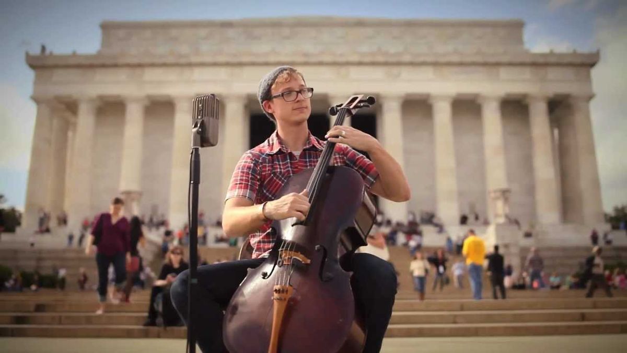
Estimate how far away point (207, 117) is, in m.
3.86
